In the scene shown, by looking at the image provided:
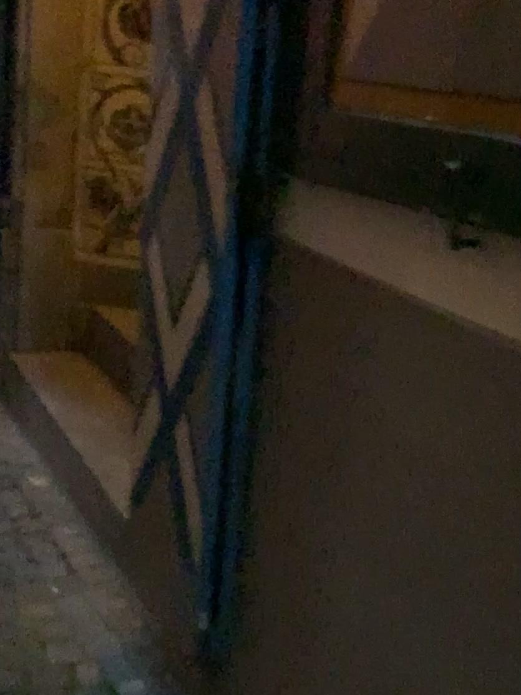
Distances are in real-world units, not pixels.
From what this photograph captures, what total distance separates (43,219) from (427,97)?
2.39m

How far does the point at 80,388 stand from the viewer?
318 centimetres

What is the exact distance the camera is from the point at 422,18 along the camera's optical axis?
1.29 m

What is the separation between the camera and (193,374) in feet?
5.92

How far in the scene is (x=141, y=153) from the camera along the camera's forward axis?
3.44 m

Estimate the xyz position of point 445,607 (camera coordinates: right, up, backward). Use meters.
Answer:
(0.24, -0.34, -1.33)

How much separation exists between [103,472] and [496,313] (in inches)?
63.7

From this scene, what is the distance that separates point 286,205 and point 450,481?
58 centimetres

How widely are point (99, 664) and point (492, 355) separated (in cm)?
131

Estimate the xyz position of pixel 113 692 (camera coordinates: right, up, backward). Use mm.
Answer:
(-304, -712, -2053)

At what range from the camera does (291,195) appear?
1652 mm

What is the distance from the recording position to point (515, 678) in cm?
120

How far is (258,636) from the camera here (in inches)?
72.7

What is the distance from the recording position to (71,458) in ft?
9.64

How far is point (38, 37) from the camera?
3.29m

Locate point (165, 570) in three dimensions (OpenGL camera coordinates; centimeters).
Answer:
(-20, -46, -207)
